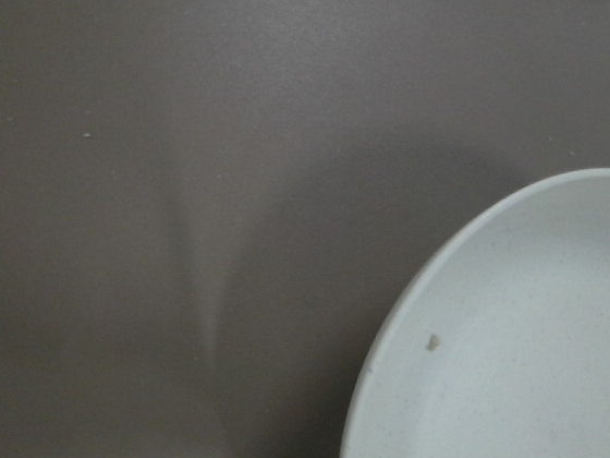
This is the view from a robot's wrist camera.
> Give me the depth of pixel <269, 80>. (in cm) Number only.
21.1
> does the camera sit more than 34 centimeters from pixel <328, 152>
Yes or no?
No.
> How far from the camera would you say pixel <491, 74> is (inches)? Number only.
9.7
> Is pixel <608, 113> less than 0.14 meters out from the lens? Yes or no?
No.
